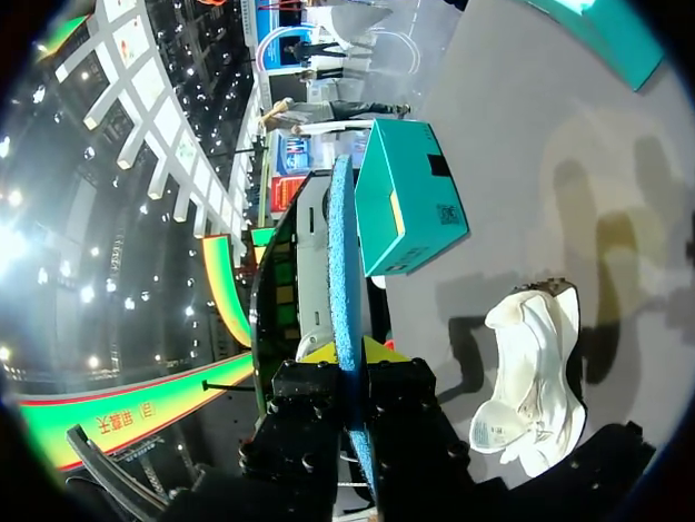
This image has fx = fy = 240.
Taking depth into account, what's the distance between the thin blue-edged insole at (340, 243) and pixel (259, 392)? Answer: Approximately 2.90 m.
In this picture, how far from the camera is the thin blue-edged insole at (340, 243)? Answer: Approximately 0.09 m.
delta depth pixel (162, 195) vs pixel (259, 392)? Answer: Approximately 2.42 m.
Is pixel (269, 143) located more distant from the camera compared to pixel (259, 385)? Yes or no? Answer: Yes.
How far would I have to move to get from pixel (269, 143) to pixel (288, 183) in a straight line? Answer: Approximately 2.30 m.
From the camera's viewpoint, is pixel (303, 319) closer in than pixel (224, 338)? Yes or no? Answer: Yes.
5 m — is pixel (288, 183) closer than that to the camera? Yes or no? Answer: No.
